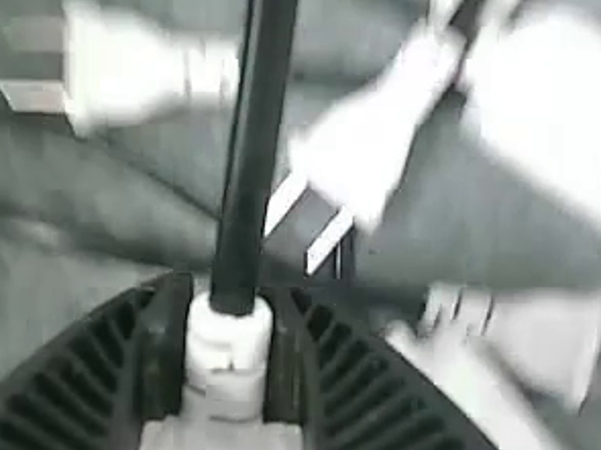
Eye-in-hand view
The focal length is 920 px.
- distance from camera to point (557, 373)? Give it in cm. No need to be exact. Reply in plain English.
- 21 centimeters.
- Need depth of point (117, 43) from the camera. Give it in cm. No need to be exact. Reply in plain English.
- It's roughly 19 centimeters from the lens.
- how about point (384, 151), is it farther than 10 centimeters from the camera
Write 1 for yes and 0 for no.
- 1
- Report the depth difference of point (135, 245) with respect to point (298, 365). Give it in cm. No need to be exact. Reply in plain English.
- 9 centimeters farther.
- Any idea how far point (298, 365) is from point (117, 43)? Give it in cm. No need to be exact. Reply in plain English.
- Looks like 10 centimeters.
